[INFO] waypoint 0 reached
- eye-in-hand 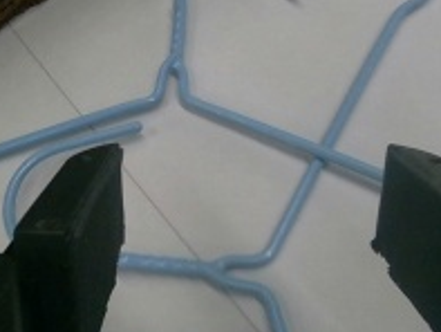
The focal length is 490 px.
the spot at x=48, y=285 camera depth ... 68 mm.
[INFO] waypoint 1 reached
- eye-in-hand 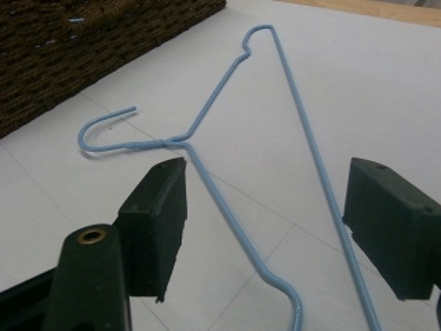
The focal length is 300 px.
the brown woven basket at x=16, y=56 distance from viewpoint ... 289 mm.
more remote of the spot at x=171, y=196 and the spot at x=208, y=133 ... The spot at x=208, y=133.
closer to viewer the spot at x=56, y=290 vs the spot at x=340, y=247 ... The spot at x=56, y=290.
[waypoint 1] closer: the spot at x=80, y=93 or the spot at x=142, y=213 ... The spot at x=142, y=213.
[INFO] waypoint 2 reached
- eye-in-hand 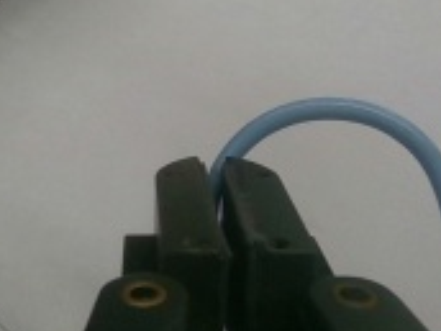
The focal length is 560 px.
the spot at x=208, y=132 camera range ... 255 mm.
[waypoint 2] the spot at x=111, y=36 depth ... 288 mm.
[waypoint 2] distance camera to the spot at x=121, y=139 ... 249 mm.
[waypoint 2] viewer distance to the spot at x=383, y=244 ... 226 mm.
